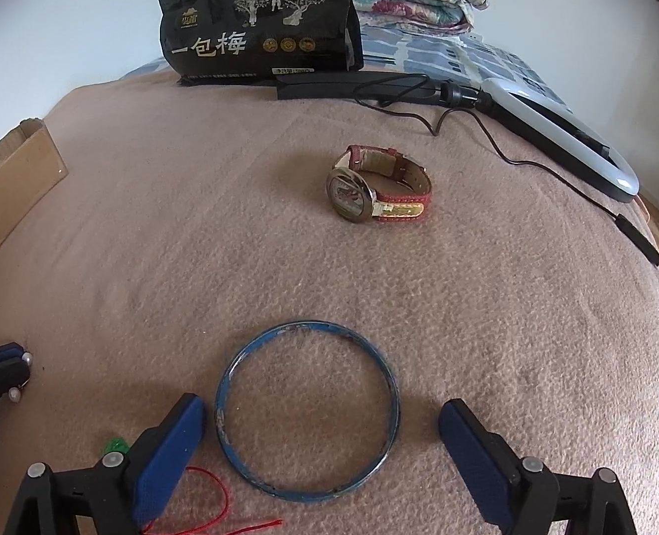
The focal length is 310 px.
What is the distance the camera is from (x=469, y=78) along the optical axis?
1.388 ft

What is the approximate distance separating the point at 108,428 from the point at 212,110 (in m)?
0.28

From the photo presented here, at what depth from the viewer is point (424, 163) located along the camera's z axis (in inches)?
8.07

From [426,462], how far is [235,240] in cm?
13.6

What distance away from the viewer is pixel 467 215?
0.571 ft

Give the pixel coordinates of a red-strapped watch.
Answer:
(380, 192)

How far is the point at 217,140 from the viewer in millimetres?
219

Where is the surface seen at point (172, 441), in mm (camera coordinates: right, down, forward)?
(-49, 52, 74)

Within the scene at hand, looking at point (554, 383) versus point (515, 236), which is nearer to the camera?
point (554, 383)

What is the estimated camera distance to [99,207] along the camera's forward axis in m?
0.17

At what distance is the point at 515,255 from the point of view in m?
0.16

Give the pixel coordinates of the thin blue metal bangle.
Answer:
(308, 410)

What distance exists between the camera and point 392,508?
82mm

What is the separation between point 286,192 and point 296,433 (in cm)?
13.2

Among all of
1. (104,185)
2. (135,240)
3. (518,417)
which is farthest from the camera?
(104,185)

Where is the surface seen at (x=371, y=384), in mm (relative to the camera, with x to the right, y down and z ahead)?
(16, 45, 111)

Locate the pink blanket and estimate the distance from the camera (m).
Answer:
(517,314), 0.133 m

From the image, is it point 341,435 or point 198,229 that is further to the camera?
point 198,229

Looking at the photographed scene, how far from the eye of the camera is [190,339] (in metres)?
0.12

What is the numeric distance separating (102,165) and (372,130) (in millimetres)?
238
